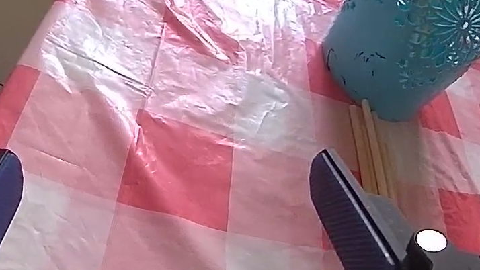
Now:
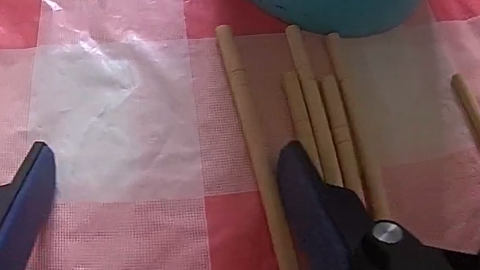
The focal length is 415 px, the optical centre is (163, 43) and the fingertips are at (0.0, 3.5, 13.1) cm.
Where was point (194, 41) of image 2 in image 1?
[313, 94]
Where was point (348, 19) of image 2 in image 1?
[384, 107]
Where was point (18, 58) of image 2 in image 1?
[228, 68]
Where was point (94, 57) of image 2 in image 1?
[268, 83]
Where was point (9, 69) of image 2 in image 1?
[222, 71]
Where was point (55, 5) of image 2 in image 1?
[245, 49]
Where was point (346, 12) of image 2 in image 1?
[384, 102]
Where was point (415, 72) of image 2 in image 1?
[409, 145]
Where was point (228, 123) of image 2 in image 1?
[328, 135]
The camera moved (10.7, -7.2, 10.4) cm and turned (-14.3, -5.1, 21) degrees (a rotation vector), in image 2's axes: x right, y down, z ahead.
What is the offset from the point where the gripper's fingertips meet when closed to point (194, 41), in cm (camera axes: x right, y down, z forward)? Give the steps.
In image 1: (313, 94)
Lens distortion: too large to triangulate
Estimated depth ≈ 14.8 cm
Right of the camera = (x - centre x) · depth / focal length = (194 - 163) · 14.8 / 415 = 1.1 cm
Down from the camera = (y - centre y) · depth / focal length = (41 - 43) · 14.8 / 415 = -0.1 cm
From the fingertips = (right, down, depth) - fingertips = (1.1, -0.1, 14.8) - (0.0, 3.5, 13.1) = (1.1, -3.6, 1.7) cm
Between the fingers? no
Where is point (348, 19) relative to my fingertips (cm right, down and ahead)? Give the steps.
In image 1: (384, 107)
Lens distortion: noticeable, but triangulation still works here
Corrected for the turn = (384, 107) rotated by (14.3, 5.1, -21) degrees = (427, -91)
Disparity in y = -91 - 19 = -110 px
Pixels from centre = -91 - 43 = -134 px
Depth = (focal length · move down - pixels from centre · move ahead) / disparity = (415 · (-7.2) - (-134) · 10.4) / (-110) = (-2988 - (-1393.6)) / (-110) = -1594.4 / (-110) = 14.5 cm
Right of the camera ≈ 7.0 cm
Down from the camera ≈ -0.9 cm
From the fingertips = (right, down, depth) - fingertips = (7.0, -0.9, 14.5) - (0.0, 3.5, 13.1) = (7.0, -4.4, 1.4) cm
Between the fingers? no
